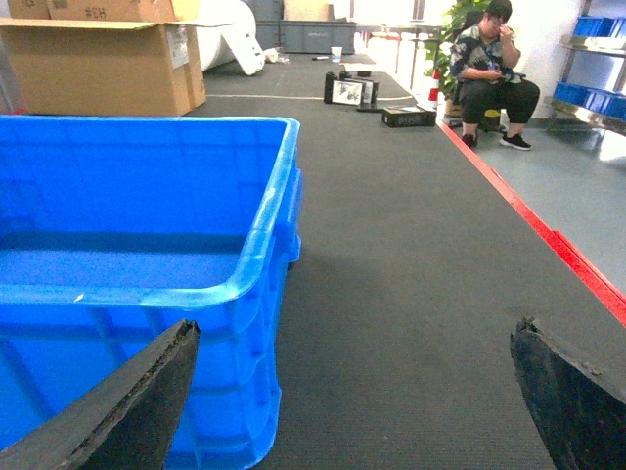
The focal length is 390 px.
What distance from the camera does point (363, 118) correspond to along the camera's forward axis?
1204mm

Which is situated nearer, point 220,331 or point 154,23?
point 220,331

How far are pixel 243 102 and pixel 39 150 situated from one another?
96.8 centimetres

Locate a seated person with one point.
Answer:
(494, 69)

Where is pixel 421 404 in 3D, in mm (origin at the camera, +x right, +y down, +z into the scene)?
(89, 142, 340)

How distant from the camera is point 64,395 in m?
0.24

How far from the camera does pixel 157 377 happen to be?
83 millimetres

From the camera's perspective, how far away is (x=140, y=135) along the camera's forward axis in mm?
471

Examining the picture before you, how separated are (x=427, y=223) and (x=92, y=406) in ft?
1.98

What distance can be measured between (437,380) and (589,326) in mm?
204

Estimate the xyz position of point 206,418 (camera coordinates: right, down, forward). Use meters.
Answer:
(-0.074, 0.115, 0.255)

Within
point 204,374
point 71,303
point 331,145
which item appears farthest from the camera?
point 331,145

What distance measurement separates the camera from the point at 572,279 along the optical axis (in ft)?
1.66

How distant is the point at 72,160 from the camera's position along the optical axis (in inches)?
19.29

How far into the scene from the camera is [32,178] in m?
0.51

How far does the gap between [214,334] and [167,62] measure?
107.5cm

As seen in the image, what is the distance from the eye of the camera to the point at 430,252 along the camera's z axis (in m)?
0.56

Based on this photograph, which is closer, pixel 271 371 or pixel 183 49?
pixel 271 371
